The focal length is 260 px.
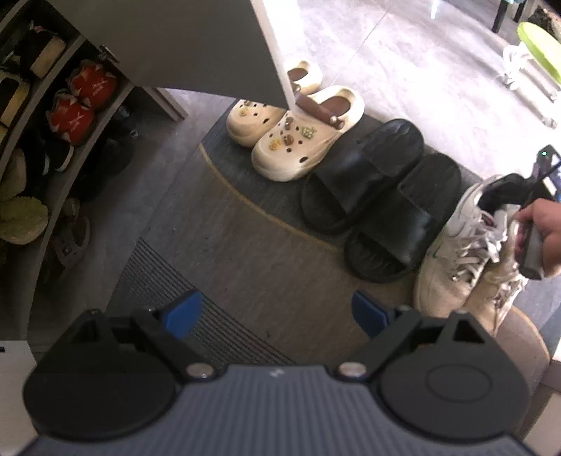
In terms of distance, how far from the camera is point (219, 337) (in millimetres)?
453

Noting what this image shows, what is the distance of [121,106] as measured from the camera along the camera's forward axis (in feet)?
1.969

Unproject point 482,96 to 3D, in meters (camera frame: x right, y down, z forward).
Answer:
(0.549, -0.372, 0.469)

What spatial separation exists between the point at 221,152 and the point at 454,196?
48.2cm

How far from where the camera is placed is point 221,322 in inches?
18.02

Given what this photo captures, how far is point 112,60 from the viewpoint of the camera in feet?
1.167

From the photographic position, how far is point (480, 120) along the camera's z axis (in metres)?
0.460

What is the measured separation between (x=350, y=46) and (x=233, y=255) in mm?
635

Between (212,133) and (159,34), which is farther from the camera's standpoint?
(212,133)

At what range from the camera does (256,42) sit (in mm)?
233

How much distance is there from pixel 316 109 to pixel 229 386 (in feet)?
1.505

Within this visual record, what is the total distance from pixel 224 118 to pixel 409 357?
1.949 ft

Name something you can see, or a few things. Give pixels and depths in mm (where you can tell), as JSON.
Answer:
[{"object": "green stool", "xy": [536, 39]}, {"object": "dark mat", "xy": [245, 228], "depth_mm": 481}, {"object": "shoe rack", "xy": [53, 105]}, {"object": "open grey door", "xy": [196, 42], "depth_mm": 260}]

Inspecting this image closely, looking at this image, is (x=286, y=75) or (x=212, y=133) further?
(x=212, y=133)

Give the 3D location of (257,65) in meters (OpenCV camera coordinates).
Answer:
(-0.028, -0.209, 0.276)

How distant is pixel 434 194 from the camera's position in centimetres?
40.7

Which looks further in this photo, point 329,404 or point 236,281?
point 236,281

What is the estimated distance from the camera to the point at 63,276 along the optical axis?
624mm
